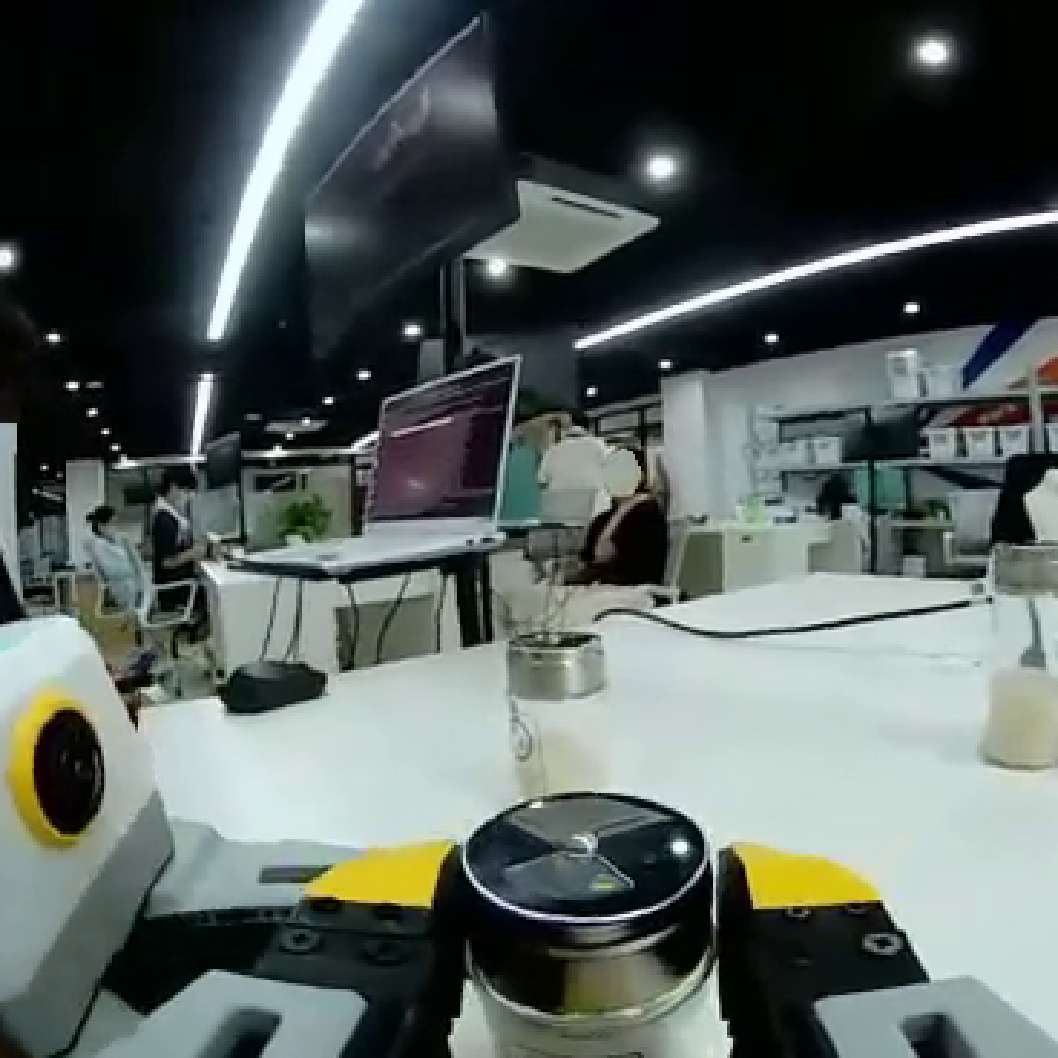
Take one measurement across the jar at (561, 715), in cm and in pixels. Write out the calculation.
Actual size ≈ 4.1 cm
Edges: (510, 715), (602, 715)
Size in the image = 602 - 510 = 92 px
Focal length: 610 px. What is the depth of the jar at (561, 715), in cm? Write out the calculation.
Depth = focal length × actual size / size in the image = 610 × 4.1 / 92 = 27.2 cm
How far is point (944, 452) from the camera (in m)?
4.502
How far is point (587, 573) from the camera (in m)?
2.652
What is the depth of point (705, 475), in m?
5.549
